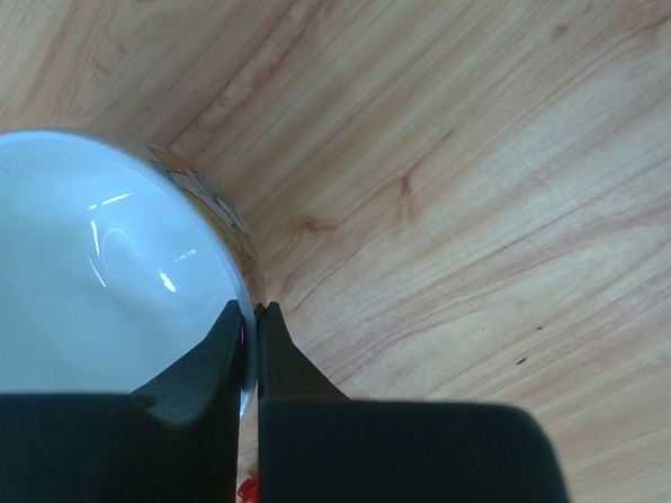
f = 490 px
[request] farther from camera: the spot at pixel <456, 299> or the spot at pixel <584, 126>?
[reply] the spot at pixel <456, 299>
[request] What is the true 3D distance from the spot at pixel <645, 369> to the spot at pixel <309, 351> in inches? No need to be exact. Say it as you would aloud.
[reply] five inches
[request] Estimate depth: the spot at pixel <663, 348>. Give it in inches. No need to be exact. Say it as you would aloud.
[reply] seven inches
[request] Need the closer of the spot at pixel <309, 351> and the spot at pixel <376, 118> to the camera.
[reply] the spot at pixel <376, 118>
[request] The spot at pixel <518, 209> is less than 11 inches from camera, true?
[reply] yes
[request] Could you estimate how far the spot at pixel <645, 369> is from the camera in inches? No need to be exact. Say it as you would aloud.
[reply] seven inches
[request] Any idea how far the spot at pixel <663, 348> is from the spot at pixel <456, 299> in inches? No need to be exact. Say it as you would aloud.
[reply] three inches
